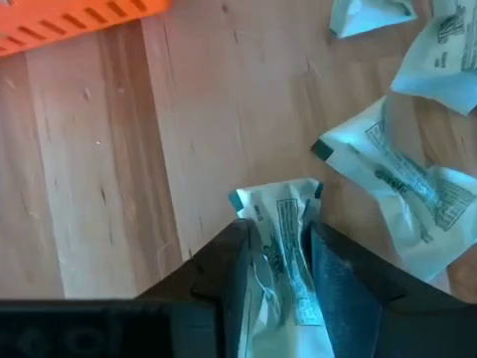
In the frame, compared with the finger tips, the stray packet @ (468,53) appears higher.
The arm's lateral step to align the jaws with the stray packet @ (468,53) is 0.05m right.
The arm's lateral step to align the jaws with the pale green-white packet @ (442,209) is 0.05m right.
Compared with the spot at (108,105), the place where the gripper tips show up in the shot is lower.
